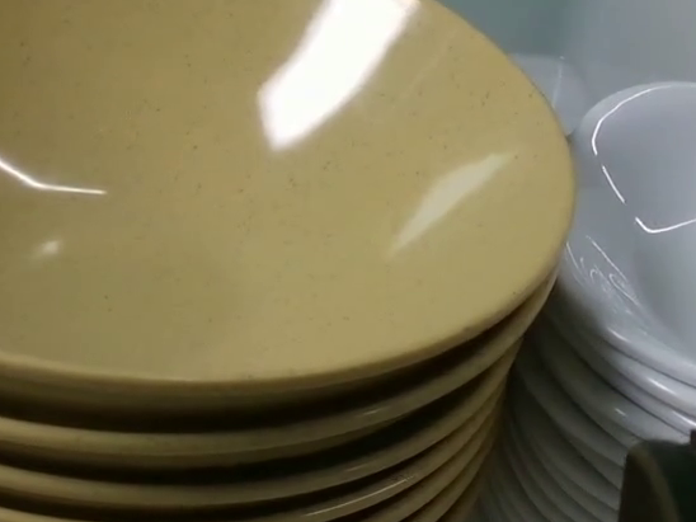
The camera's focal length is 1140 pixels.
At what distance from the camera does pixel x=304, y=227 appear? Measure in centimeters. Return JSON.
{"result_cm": 35}
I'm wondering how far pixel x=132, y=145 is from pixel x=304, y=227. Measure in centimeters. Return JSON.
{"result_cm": 6}
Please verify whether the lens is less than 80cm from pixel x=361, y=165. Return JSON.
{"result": true}
